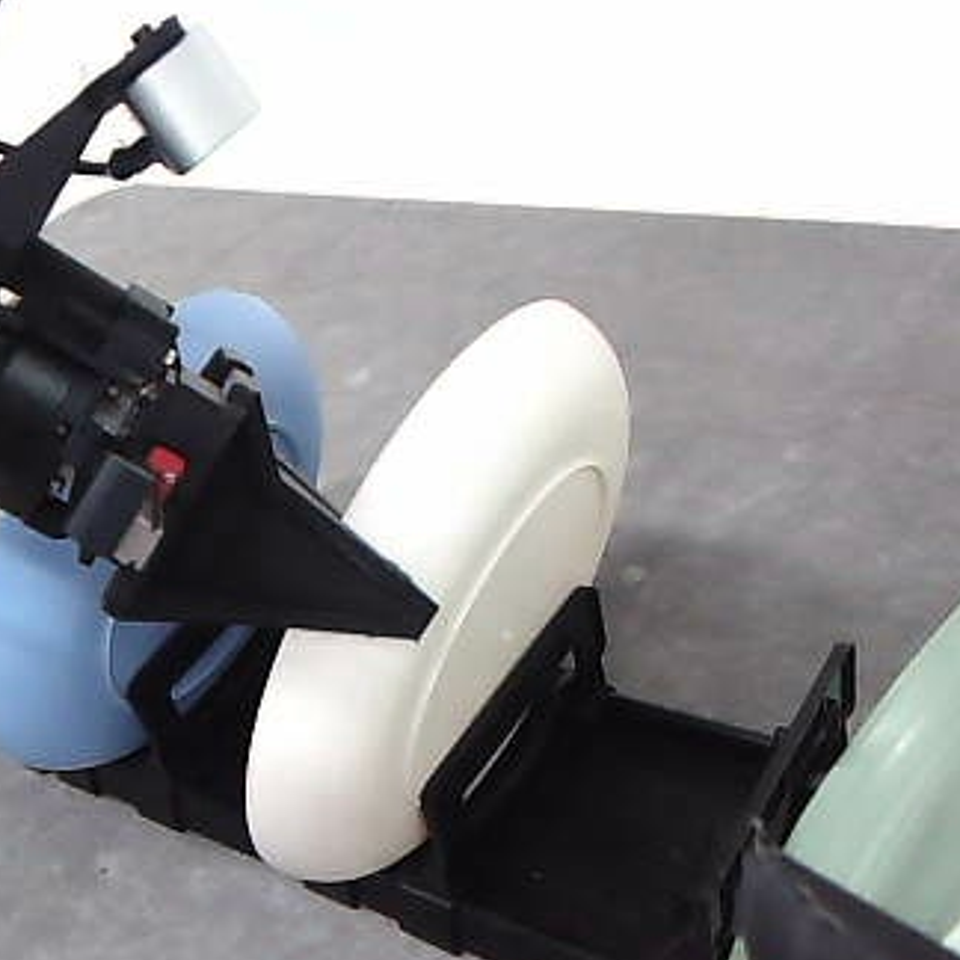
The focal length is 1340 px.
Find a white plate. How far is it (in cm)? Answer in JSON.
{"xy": [493, 490], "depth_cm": 36.1}
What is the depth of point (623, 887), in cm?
44.6
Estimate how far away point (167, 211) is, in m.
1.036
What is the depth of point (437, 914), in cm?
44.6
